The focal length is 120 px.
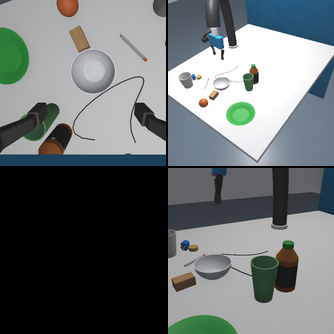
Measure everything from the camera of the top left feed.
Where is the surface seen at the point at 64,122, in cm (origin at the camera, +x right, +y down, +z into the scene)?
(-6.1, 13.1, 39.4)

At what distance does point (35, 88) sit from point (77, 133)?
0.674ft

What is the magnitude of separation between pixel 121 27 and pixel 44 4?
0.236 meters

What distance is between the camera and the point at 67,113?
1.271ft

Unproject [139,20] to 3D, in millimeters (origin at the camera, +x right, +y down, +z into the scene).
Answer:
(156, -171, 307)

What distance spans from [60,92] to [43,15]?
239 mm

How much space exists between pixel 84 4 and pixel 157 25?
0.694 feet

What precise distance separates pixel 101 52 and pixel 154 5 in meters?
0.177

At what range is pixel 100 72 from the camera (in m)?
0.344

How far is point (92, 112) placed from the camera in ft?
1.216

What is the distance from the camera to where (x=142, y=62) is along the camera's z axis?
321 millimetres

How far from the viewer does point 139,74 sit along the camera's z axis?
0.327m

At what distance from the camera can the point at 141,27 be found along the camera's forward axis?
1.014 ft

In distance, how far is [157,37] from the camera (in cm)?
30.5

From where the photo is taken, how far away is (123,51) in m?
0.327

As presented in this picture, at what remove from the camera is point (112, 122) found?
0.363 m

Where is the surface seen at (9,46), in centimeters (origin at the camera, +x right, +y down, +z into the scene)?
(-23.4, -11.5, 38.7)
